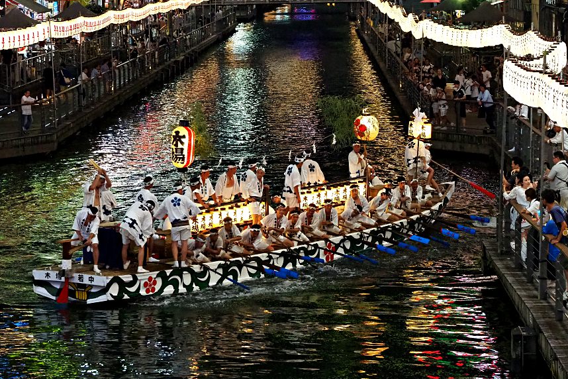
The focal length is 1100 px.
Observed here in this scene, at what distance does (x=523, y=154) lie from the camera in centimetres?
3204

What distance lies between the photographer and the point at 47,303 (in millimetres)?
22472

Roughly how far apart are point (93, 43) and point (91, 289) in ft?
128

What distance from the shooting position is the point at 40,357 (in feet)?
65.1

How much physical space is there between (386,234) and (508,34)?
829 cm

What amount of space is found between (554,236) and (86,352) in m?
8.67

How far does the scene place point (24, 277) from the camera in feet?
80.5

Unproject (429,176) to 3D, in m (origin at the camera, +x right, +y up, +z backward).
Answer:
(4.00, 0.35, -30.26)

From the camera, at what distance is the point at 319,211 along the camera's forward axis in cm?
2610

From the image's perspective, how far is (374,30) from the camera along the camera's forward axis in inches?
2970

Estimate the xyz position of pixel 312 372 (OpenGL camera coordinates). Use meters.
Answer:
(0.49, -3.19, -19.28)

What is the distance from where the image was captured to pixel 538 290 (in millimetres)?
20516

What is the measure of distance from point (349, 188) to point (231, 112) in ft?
66.8

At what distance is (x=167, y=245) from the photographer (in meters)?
23.6

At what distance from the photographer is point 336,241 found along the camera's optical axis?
84.2ft

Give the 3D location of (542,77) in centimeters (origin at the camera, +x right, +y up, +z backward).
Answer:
(454, 197, -1941)

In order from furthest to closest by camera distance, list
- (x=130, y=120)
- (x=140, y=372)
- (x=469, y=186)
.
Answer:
1. (x=130, y=120)
2. (x=469, y=186)
3. (x=140, y=372)

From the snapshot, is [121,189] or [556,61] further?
[121,189]

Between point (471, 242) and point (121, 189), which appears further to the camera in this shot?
point (121, 189)

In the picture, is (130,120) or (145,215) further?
(130,120)

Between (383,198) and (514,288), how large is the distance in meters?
6.75

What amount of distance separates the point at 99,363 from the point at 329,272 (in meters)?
7.04

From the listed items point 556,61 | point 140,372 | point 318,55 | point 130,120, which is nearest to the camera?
point 140,372
